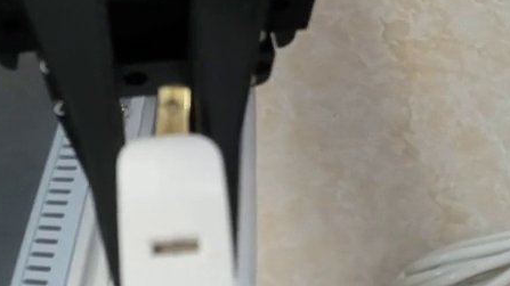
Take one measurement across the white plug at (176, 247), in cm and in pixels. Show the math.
Physical span ≈ 1.6 cm
Edges: (120, 251), (232, 245)
Span in the image = √((232 - 120)² + (251 - 245)²) = 112 px
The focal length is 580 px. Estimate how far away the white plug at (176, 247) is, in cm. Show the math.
Distance from the camera = focal length · physical span / span in the image = 580 · 1.6 / 112 = 8.3 cm
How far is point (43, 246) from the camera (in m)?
0.402
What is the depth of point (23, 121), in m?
0.492
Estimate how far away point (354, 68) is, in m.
0.490
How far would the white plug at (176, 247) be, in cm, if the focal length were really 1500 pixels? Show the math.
Distance from the camera = focal length · physical span / span in the image = 1500 · 1.6 / 112 = 21.4 cm
